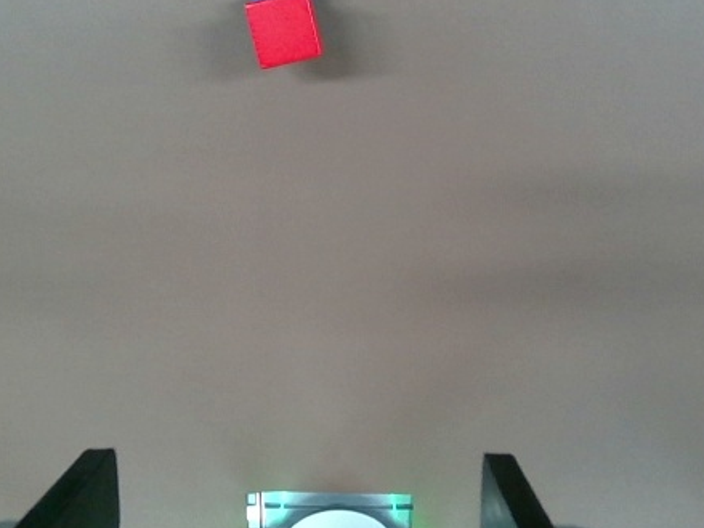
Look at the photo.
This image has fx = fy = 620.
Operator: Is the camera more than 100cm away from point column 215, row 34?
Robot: nope
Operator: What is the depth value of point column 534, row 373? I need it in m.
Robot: Estimated at 0.681m.
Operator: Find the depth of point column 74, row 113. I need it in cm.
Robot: It's roughly 56.7cm from the lens.
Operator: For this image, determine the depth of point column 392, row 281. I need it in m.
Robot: Maybe 0.638m.
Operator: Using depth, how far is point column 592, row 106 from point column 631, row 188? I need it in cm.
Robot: Around 9.3cm, point to point.
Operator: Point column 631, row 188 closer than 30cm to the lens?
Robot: nope
